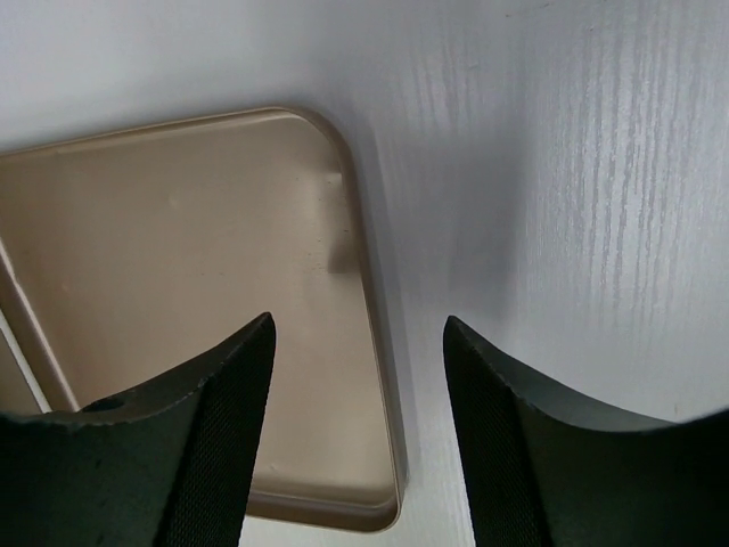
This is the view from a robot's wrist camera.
(1) When you look at this picture and think about how far things are from the camera, which would you say is nearer, the surface at 320,320 or the white table near 592,171?
Solution: white table near 592,171
(2) Give me the depth of the surface at 272,350. Give it in inches. Number only.
Solution: 5.7
(3) Length of the straight line joining the surface at 408,464 and the white table near 592,171 (inches)? Number only.
Solution: 5.6
(4) Say whether the surface at 210,467 sits closer to the lens than the surface at 254,136 does.
Solution: yep
(5) Estimate how far the surface at 254,136 lies from the surface at 210,467 in the physical scene. Give it in inches. Number only.
Solution: 4.4
(6) How far away from the viewer does the surface at 408,464 sit (inches)? Number only.
Solution: 7.8
(7) how far away is the surface at 29,43 from the camera in this shot
Give it in inches. Number only.
Solution: 6.6
